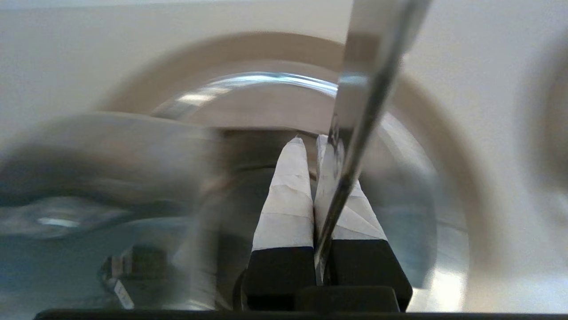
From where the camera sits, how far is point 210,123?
232mm

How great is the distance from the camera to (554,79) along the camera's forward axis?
0.242 meters

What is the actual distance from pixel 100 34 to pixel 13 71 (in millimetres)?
74

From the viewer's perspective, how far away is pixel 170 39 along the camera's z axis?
0.246 metres

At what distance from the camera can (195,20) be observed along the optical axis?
252 mm

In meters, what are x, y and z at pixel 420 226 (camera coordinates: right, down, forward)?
(0.102, 0.047, 0.216)

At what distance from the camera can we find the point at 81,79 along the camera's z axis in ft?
0.772

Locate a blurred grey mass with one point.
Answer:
(111, 146)

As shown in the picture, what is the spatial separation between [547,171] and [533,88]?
7.2 centimetres

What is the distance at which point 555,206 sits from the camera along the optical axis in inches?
8.43

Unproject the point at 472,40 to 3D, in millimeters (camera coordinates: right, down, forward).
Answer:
(166, -109, 251)

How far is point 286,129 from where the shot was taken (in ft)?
0.750

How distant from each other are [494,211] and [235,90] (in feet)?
0.722

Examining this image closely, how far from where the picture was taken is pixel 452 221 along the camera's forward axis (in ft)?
0.701

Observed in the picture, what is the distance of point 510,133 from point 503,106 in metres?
0.024
